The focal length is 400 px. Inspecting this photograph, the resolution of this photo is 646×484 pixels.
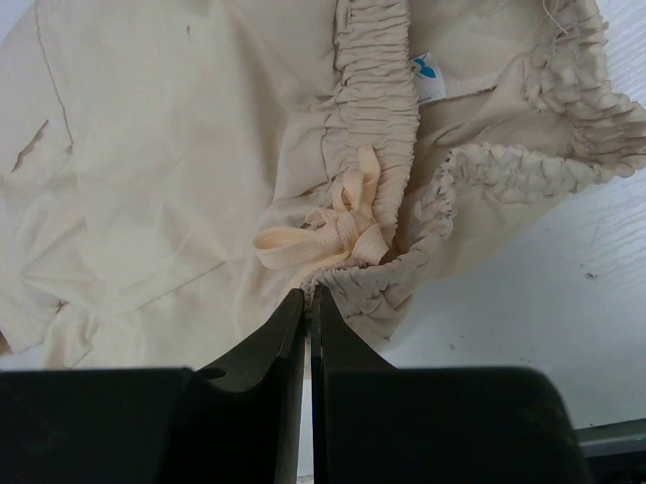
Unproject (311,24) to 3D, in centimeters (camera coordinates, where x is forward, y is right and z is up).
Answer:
(20.5, -0.7, 11.4)

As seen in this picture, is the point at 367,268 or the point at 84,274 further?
the point at 84,274

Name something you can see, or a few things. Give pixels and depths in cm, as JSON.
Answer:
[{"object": "drawstring bow", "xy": [333, 228], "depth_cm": 19.3}, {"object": "gathered elastic waistband", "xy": [373, 131], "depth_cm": 20.5}]

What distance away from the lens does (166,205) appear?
0.958ft

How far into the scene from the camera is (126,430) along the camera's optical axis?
0.031 m

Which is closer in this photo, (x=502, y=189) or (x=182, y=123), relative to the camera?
(x=502, y=189)

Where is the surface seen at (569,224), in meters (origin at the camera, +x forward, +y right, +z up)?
(0.194, 0.120, 0.010)

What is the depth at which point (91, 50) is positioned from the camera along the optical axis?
294 millimetres

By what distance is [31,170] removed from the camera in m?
0.366

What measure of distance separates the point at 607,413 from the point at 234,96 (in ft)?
0.921

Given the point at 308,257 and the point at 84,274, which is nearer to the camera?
the point at 308,257

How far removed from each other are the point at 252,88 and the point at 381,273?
13.9cm

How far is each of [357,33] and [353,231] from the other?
3.81 inches

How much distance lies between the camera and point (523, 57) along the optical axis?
7.19 inches

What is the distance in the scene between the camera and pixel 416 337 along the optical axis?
0.260m

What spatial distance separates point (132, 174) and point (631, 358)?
13.30 inches

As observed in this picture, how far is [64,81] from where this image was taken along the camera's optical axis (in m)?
0.313

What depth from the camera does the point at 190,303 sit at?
1.033ft
